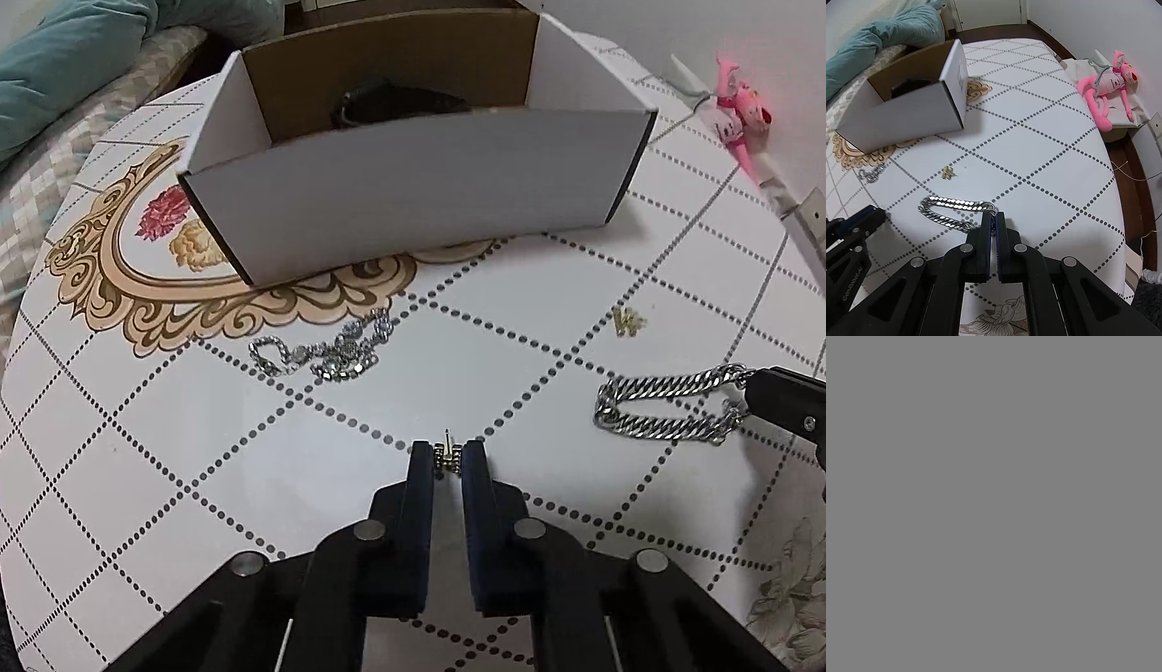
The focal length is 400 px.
Input: Can you measure pixel (542,513) to the table near (183,426)? Reply in plain English.
Output: Pixel (542,513) and the table near (183,426) sit about 14.8 centimeters from each other.
Input: If I drew a straight line from the white cardboard box near (416,193) to the small gold earring near (448,453), how long would it be? Reply in plain English.
Output: Going straight from the white cardboard box near (416,193) to the small gold earring near (448,453) covers 9.7 centimeters.
Input: Tell me the distance from the viewpoint to the table near (183,426). Reply in plain English.
Output: Looking through the camera, the table near (183,426) is about 14.7 centimeters away.
Input: Which one is closer to the lens, the small gold earring near (448,453) or pixel (349,350), in this image? Reply in plain English.
Output: Of pixel (349,350) and the small gold earring near (448,453), the one nearer the lens is the small gold earring near (448,453).
